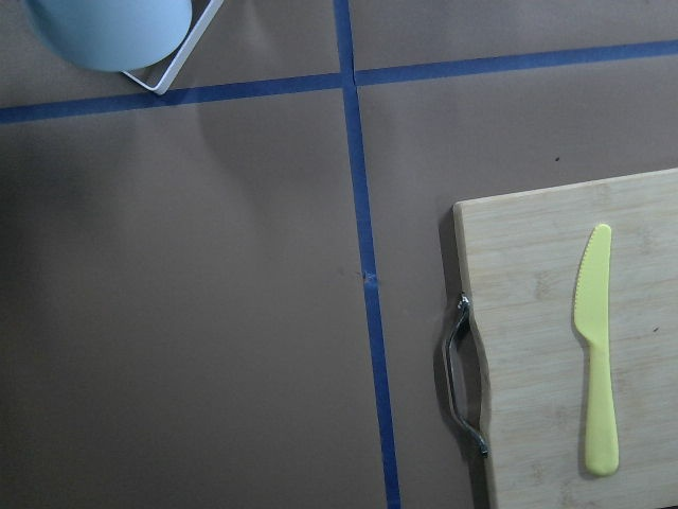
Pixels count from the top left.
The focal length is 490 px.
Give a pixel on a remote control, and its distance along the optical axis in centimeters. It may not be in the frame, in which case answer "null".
null
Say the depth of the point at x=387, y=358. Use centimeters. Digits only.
35
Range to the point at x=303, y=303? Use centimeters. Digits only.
34
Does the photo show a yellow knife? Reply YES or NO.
YES.
